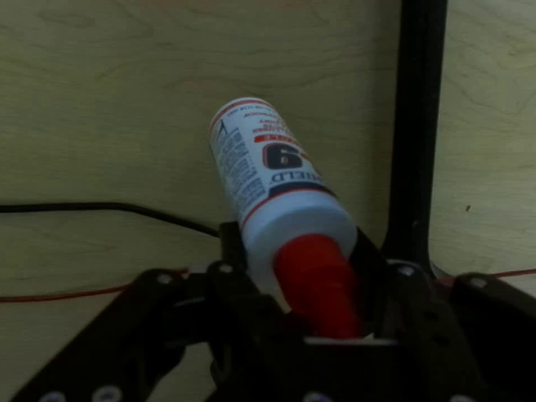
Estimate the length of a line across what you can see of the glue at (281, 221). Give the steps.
Actual size ≈ 3.7 cm
Endpoints: (242, 234), (339, 204)
Size in the image = √((339 − 242)² + (234 − 204)²) = 102 px
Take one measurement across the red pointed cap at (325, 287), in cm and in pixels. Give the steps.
Actual size ≈ 2.4 cm
Endpoints: (288, 303), (355, 275)
Size in the image = √((355 − 288)² + (303 − 275)²) = 73 px
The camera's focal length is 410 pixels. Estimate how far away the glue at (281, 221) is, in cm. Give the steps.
Distance from the camera = focal length × actual size / size in the image = 410 × 3.7 / 102 = 14.9 cm
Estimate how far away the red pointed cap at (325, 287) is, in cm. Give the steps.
Distance from the camera = focal length × actual size / size in the image = 410 × 2.4 / 73 = 13.5 cm
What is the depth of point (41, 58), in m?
0.21
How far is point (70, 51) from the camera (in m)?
0.21
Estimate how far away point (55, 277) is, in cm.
28.1
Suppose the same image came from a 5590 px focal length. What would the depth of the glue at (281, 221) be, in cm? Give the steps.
Distance from the camera = focal length × actual size / size in the image = 5590 × 3.7 / 102 = 202.8 cm
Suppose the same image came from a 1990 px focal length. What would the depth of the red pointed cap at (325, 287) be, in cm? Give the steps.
Distance from the camera = focal length × actual size / size in the image = 1990 × 2.4 / 73 = 65.4 cm
